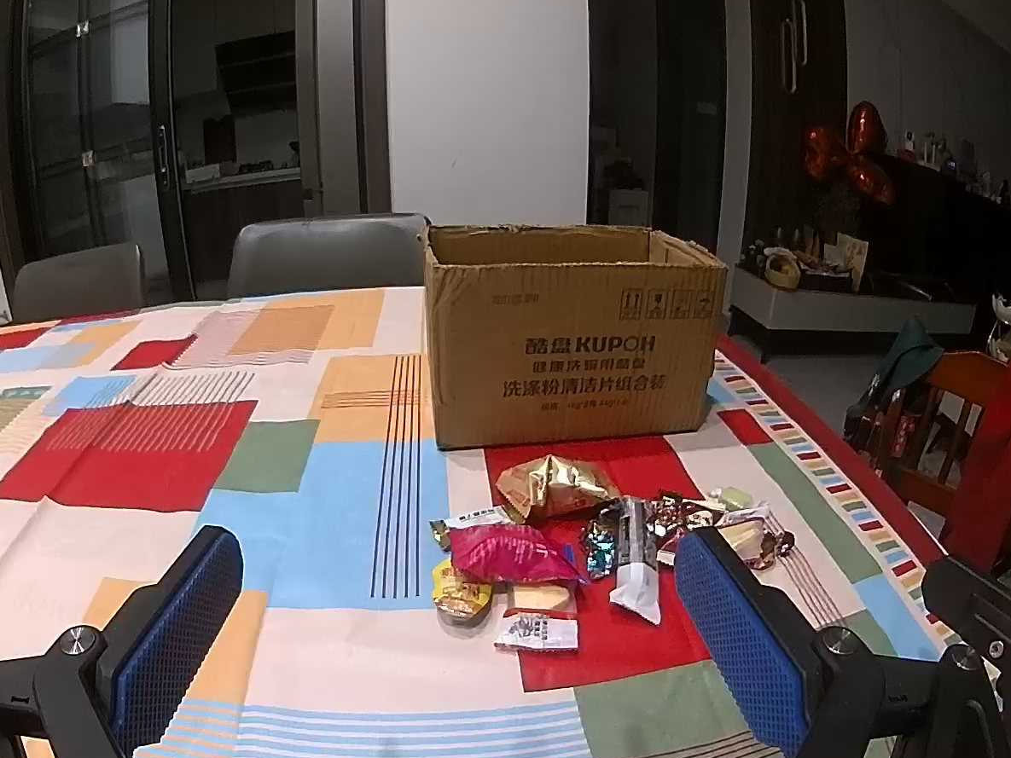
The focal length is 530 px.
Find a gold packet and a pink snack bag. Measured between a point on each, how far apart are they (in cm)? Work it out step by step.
Gold packet: at (551, 484), depth: about 33.0 cm
Pink snack bag: at (495, 553), depth: about 27.6 cm
Difference across the image: about 4.9 cm
Depth difference = 33.0 - 27.6 = 5.4 cm
Straight-line distance = sqrt(difference across the image^2 + depth difference^2) = sqrt(4.9^2 + 5.4^2) = 7.3 cm
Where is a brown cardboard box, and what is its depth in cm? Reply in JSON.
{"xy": [580, 330], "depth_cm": 37.7}
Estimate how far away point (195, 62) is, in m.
2.891
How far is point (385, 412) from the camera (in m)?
0.479
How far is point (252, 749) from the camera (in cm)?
19.1
